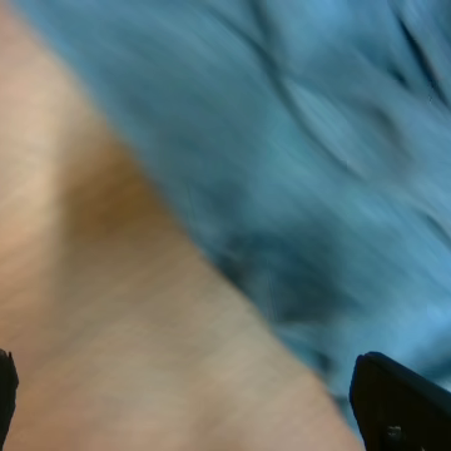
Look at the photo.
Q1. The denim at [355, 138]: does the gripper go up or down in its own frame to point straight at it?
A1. up

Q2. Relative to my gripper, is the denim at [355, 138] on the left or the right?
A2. right

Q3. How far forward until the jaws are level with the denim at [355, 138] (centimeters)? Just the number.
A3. 14.5

